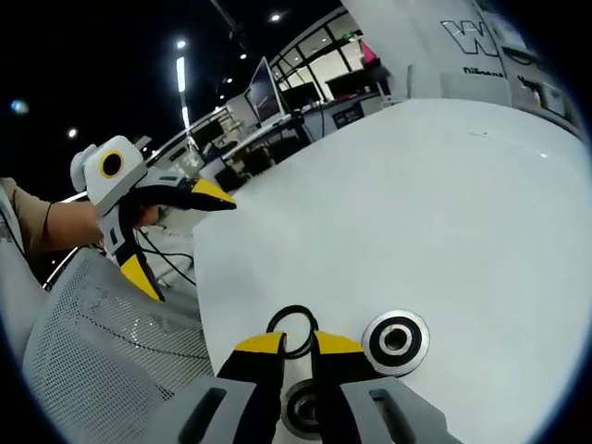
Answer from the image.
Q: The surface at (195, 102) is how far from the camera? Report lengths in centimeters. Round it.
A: around 272 cm
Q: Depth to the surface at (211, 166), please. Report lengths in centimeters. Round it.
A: around 249 cm
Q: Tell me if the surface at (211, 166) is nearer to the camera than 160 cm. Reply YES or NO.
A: NO
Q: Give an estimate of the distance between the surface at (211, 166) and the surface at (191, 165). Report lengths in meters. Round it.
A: around 1.49 m
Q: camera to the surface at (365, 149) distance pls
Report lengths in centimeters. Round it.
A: around 36 cm
